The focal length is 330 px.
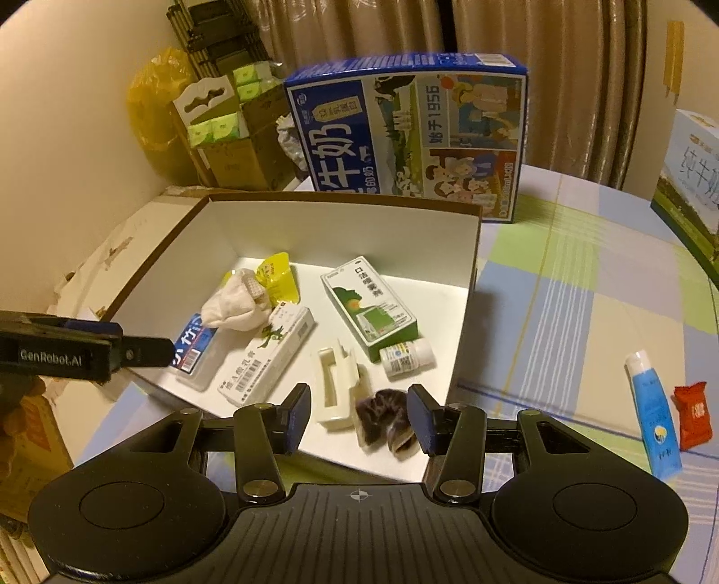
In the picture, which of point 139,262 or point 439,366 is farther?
point 139,262

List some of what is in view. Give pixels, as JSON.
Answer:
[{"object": "box", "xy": [468, 288]}]

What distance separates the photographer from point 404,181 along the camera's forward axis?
1.373ft

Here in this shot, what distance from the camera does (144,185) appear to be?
135.9cm

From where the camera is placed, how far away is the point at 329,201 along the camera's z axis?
34.7 cm

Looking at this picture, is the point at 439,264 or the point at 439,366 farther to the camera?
the point at 439,264

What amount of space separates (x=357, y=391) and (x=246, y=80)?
56.40 inches

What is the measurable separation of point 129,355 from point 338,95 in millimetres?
341

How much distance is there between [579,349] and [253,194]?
41.2 cm

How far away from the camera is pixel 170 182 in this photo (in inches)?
56.90

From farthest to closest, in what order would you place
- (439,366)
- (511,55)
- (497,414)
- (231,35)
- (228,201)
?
(231,35), (511,55), (228,201), (439,366), (497,414)

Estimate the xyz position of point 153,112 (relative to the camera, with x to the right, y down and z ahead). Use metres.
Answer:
(-0.889, -0.855, 1.065)

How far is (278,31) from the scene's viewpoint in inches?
52.31

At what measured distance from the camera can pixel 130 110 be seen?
105.1 centimetres

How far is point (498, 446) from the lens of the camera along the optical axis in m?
0.083

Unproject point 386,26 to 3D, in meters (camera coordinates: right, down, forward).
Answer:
(0.124, -1.268, 1.098)

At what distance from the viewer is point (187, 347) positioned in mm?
349

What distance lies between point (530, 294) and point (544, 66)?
4.050ft
